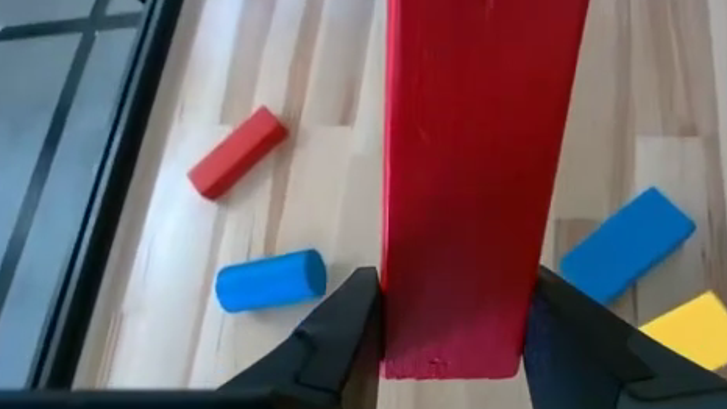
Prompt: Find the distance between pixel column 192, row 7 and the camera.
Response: approximately 17.7 inches

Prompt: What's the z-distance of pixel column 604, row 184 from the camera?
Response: approximately 10.9 inches

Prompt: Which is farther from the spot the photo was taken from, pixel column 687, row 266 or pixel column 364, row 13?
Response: pixel column 364, row 13

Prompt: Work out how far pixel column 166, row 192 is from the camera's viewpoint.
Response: approximately 15.3 inches

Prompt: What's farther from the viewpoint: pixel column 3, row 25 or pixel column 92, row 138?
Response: pixel column 3, row 25

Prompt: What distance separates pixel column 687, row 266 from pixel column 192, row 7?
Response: approximately 16.7 inches

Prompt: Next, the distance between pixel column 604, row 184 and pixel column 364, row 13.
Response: approximately 8.5 inches

